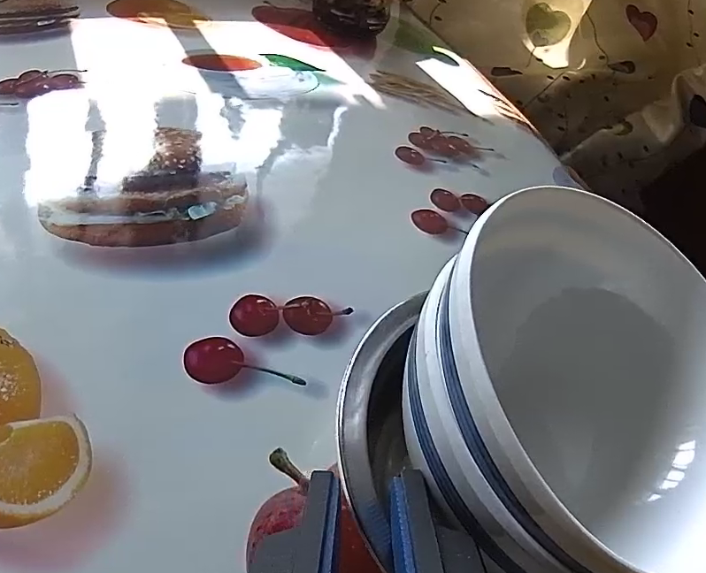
<question>Depth reading at the white bowls seen at (594, 394) (inches)?</question>
<answer>The camera is 6.1 inches from the white bowls seen at (594, 394).</answer>
<question>Please compare the table seen at (11, 253) and the metal bowl seen at (364, 394) and say which is nearer to the camera.</question>
<answer>The metal bowl is closest.</answer>
<question>Depth estimate for point (297, 261), please. Measure in inches.</question>
<answer>About 8.7 inches.</answer>
<question>Which is further off, point (649, 110) or point (114, 417)?</question>
<answer>The farther one is point (649, 110).</answer>
